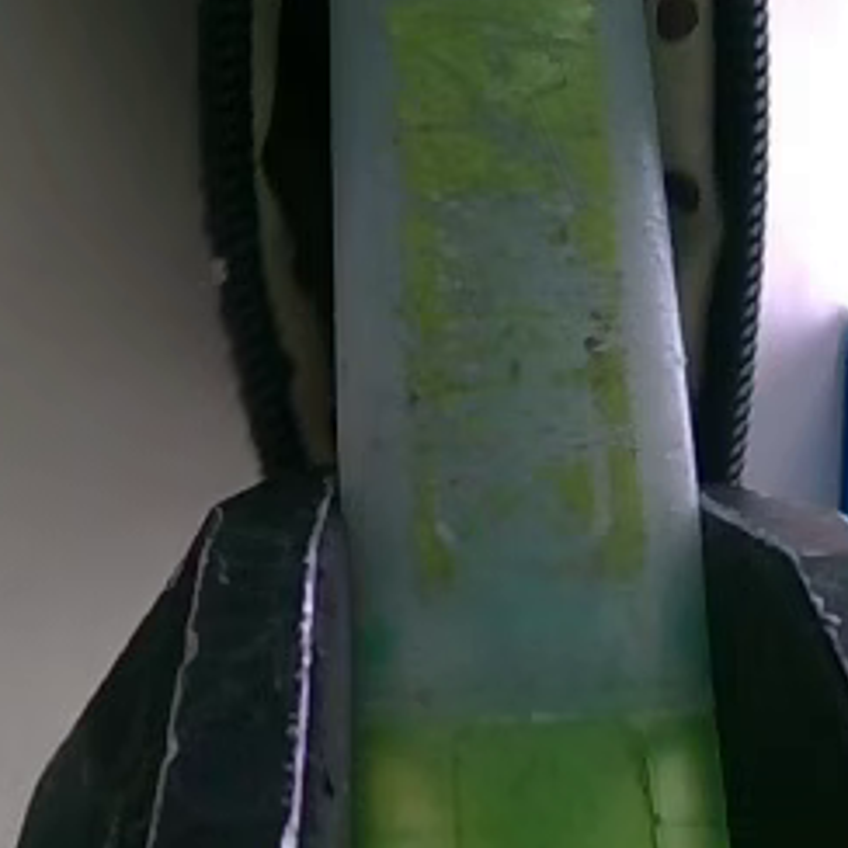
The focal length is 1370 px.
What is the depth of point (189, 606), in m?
0.08
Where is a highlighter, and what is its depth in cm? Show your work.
Pixel: (512, 370)
Endpoints: (342, 487), (697, 483)
Span in pixels = √((697 - 342)² + (487 - 483)²) = 355 px
True span ≈ 2.3 cm
Distance from the camera = focal length × true span / span in pixels = 1370 × 2.3 / 355 = 8.9 cm
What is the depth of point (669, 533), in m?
0.09
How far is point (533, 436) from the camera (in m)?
0.09
